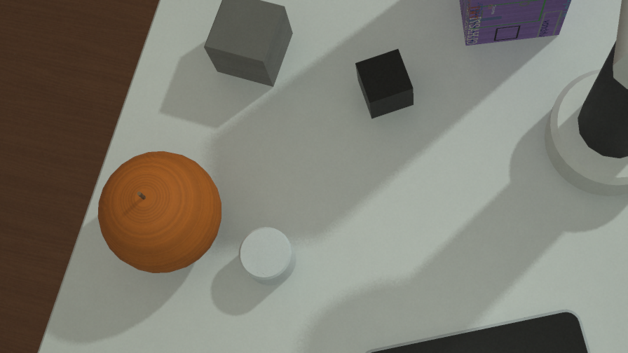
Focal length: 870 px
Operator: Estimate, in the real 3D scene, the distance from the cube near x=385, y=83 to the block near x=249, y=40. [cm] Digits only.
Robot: 9.9
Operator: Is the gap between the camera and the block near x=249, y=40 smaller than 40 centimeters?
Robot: nope
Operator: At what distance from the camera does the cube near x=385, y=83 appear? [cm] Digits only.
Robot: 59.4
